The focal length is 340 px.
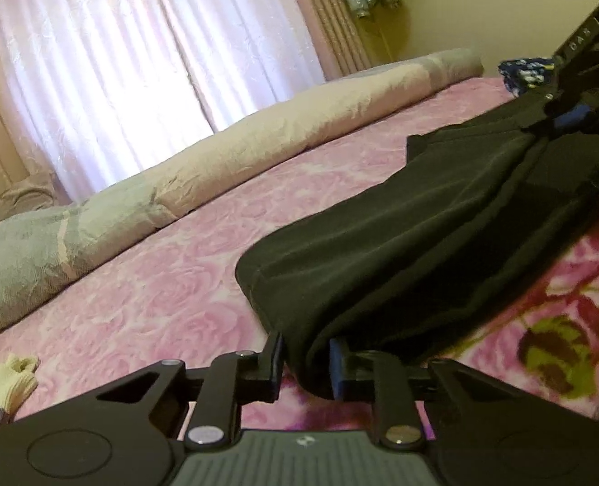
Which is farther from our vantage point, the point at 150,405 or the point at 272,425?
the point at 272,425

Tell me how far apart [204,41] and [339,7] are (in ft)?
2.924

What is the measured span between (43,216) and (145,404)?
1.057 metres

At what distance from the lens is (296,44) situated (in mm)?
1805

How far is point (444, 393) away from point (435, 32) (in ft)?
7.446

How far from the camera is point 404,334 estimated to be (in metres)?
0.159

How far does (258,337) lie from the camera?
0.259 metres

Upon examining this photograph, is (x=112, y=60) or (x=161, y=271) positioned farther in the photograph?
(x=112, y=60)

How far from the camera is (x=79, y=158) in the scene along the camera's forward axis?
149.4 cm

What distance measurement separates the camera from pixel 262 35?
1720 millimetres

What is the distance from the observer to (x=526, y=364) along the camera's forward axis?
5.25 inches

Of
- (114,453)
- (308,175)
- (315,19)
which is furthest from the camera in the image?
(315,19)

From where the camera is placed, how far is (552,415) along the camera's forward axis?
0.053 metres

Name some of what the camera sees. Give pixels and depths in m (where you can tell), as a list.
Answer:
- pink rose bedspread [167,284]: 0.428 m
- curtained window [130,67]

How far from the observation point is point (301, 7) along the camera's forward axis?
1.736 m

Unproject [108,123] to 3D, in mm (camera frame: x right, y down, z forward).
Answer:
(-1034, -659, 1550)

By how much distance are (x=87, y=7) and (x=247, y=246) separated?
201.1cm

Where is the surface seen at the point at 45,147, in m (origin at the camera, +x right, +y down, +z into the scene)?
(-1.360, -0.530, 1.391)
